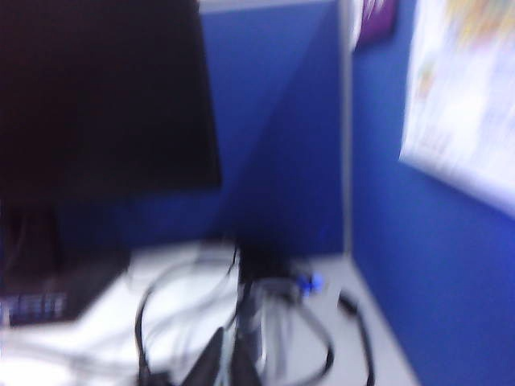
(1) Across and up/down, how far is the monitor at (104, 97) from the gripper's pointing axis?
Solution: left by 7.6 in; down by 2.2 in
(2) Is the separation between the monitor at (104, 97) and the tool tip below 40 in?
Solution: yes
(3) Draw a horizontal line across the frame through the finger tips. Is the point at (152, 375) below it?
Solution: yes
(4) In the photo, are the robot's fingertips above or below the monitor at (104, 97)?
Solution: below
